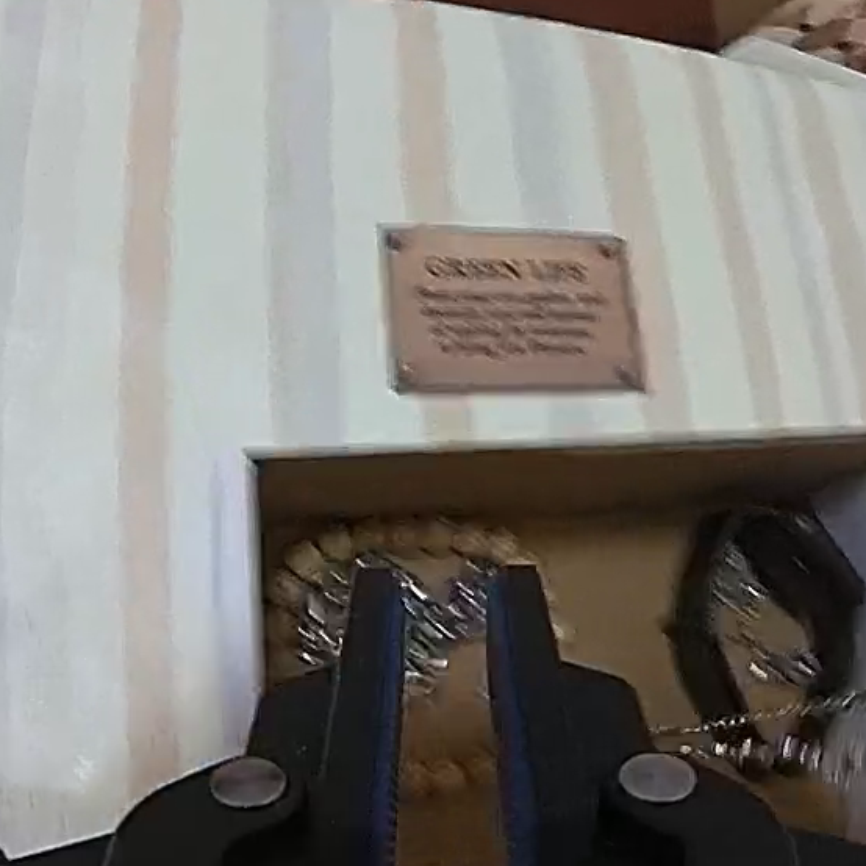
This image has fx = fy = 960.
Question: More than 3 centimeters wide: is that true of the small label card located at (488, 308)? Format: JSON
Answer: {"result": true}

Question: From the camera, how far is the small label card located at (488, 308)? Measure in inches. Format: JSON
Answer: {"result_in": 10.7}

